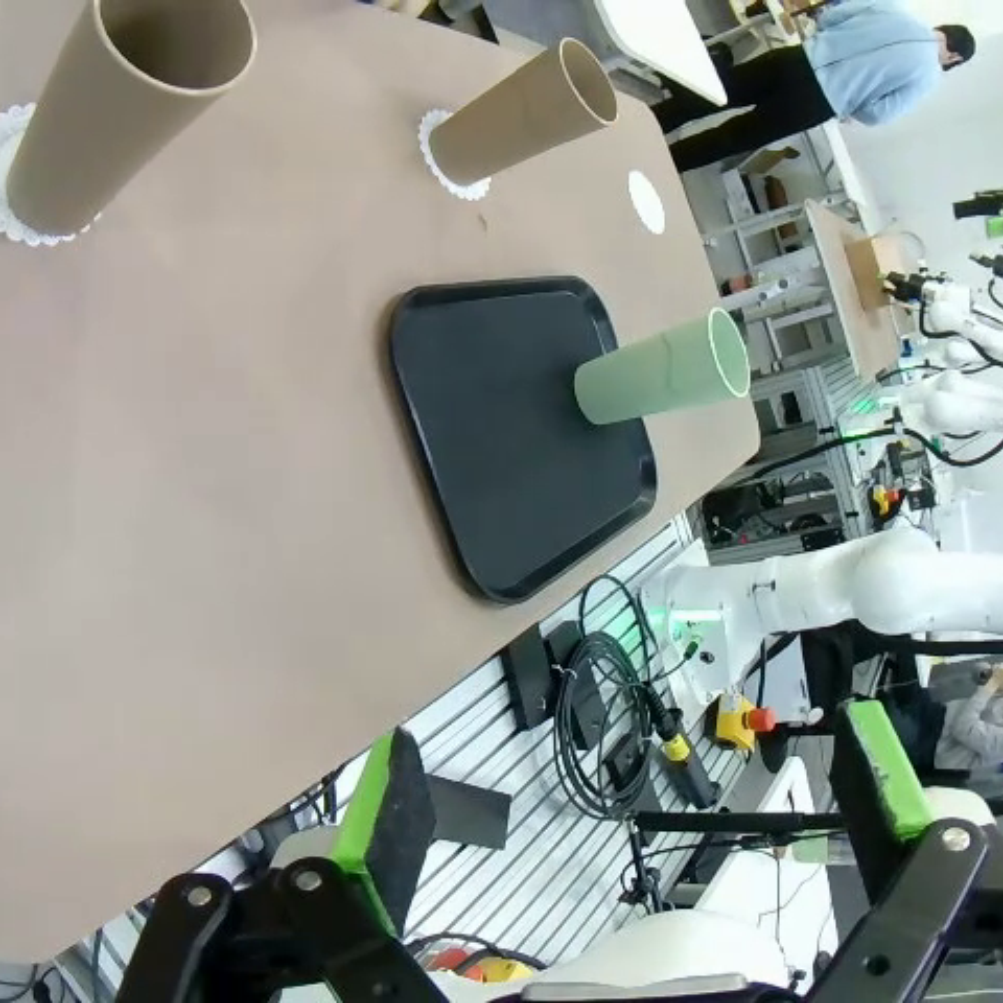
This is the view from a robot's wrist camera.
Would the green cup make it through a 30 mm-wide passage? -> Nope
how long is the green cup actually, not in the image -> That's around 172 mm.
Along the viewing direction, how far away is the white coaster at (479, 189)? -> Roughly 682 mm.
